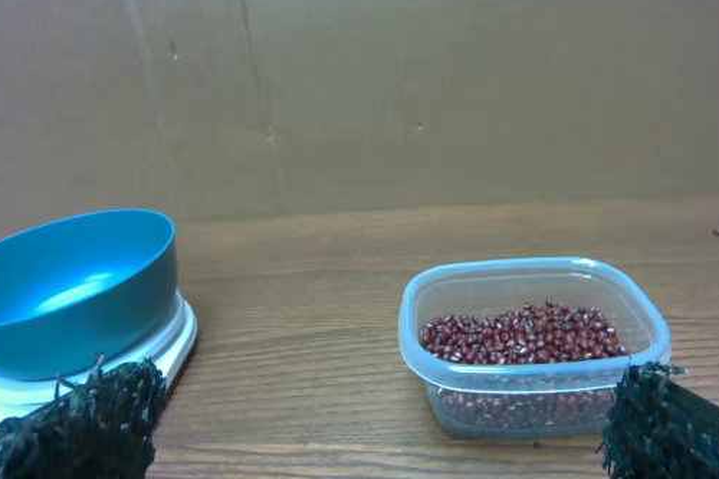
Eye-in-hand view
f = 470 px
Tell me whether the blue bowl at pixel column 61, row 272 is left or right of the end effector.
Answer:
left
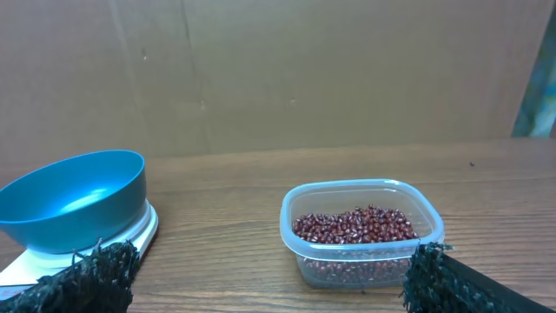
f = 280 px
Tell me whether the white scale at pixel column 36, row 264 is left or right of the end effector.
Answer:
left
